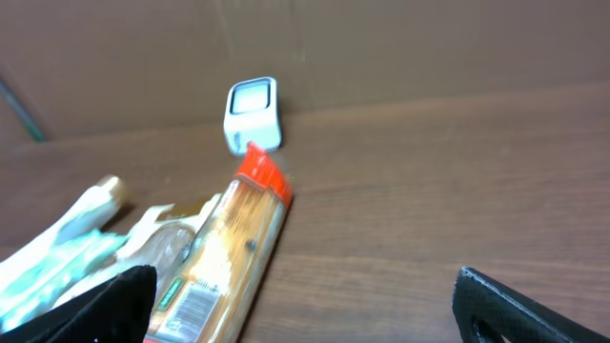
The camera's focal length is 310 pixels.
* **sensor-to-spot at (340, 288) distance:** 271mm
* **the spot at (344, 116) depth estimate:** 571mm
* **the spot at (504, 167) depth value:** 357mm
